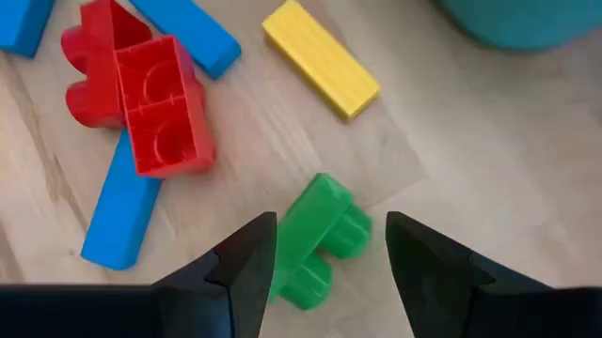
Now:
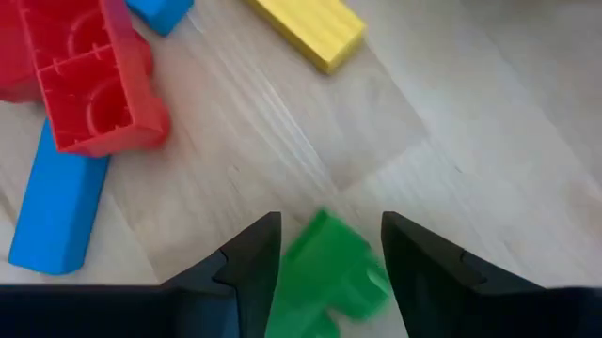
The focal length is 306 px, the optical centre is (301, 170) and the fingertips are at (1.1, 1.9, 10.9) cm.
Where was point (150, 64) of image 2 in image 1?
[203, 104]
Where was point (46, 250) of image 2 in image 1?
[110, 249]
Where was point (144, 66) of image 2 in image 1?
[203, 110]
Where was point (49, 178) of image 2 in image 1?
[116, 192]
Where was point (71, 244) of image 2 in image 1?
[129, 246]
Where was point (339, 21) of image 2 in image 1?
[359, 82]
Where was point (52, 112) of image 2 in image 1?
[134, 144]
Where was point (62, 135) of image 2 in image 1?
[140, 162]
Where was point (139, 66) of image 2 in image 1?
[201, 110]
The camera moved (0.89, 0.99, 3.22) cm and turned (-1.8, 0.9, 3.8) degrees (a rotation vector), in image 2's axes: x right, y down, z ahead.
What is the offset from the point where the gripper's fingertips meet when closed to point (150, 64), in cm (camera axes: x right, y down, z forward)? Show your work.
Same point in image 1: (203, 104)
Lens distortion: small
With the camera's turn undone = (203, 104) rotated by (1.8, -0.9, -3.8) degrees = (192, 100)
Parallax in x = 192 − 150 = 42 px
Pixels from centre = 192 − 301 = -109 px
Depth = (focal length × move right − pixels from centre × move ahead) ÷ parallax = (306 × 0.89 − (-109) × 3.22) ÷ 42 = (272.34 − (-350.98)) ÷ 42 = 623.32 ÷ 42 = 14.8 cm
Right of the camera = (x − centre x) × depth ÷ focal length = (150 − 301) × 14.8 ÷ 306 = -7.3 cm
Down from the camera = (y − centre y) × depth ÷ focal length = (64 − 170) × 14.8 ÷ 306 = -5.1 cm
Offset = (right, down, depth) − fingertips = (-7.3, -5.1, 14.8) − (1.1, 1.9, 10.9) = (-8.4, -7.0, 3.9) cm
Would the fingertips close on that exact spot? no
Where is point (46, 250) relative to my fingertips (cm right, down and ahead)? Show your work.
Same point in image 1: (110, 249)
Lens distortion: small
With the camera's turn undone = (110, 249) rotated by (1.8, -0.9, -3.8) degrees = (110, 252)
Parallax in x = 110 − 46 = 64 px
Pixels from centre = 110 − 301 = -191 px
Depth = (focal length × move right − pixels from centre × move ahead) ÷ parallax = (306 × 0.89 − (-191) × 3.22) ÷ 64 = (272.34 − (-615.02)) ÷ 64 = 887.36 ÷ 64 = 13.9 cm
Right of the camera ≈ -11.8 cm
Down from the camera ≈ 3.7 cm
Offset = (right, down, depth) − fingertips = (-11.8, 3.7, 13.9) − (1.1, 1.9, 10.9) = (-12.9, 1.8, 3.0) cm
Would the fingertips close on that exact spot? no
